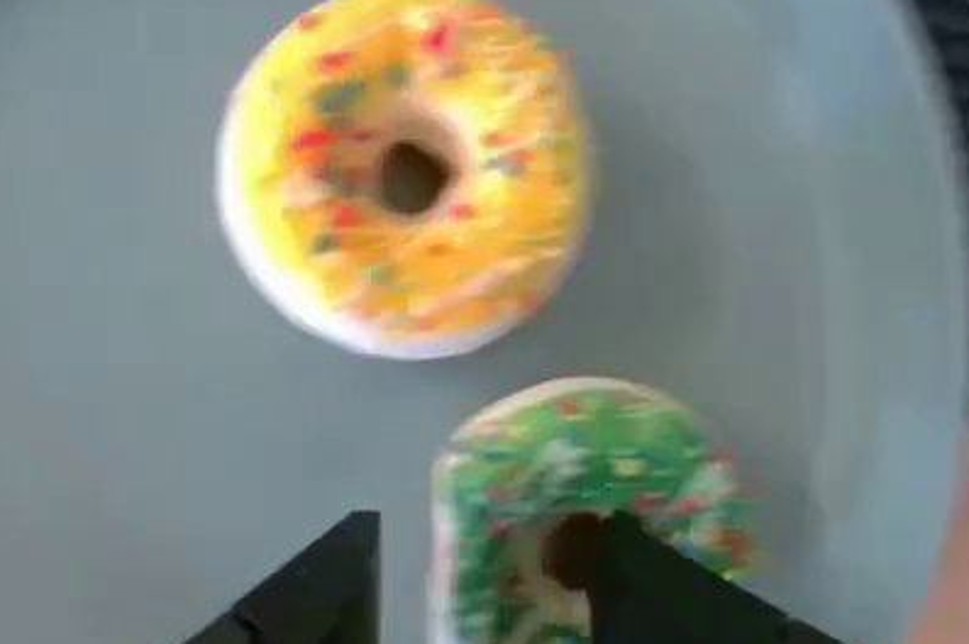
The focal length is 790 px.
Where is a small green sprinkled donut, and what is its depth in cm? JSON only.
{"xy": [579, 547], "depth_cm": 10.6}
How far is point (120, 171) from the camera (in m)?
0.128
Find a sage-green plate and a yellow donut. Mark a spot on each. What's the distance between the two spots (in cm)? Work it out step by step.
Sage-green plate: at (6, 340), depth ≈ 12.8 cm
Yellow donut: at (401, 162), depth ≈ 11.3 cm
Gap across the image ≈ 6.9 cm
Depth gap = 12.8 - 11.3 = 1.5 cm
Distance = sqrt(gap across the image^2 + depth gap^2) = sqrt(6.9^2 + 1.5^2) = 7.1 cm
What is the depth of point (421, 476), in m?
0.133
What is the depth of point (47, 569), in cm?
13.0
